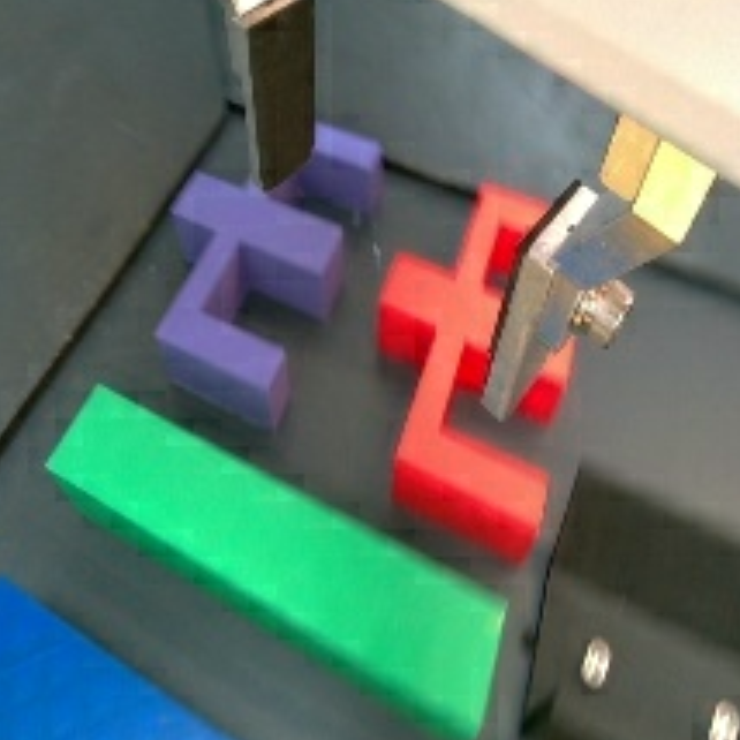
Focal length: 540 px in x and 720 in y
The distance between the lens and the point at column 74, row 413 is 0.287 metres.
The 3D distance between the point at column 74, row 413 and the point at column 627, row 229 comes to 0.281 metres.
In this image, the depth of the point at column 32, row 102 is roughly 0.296 metres.
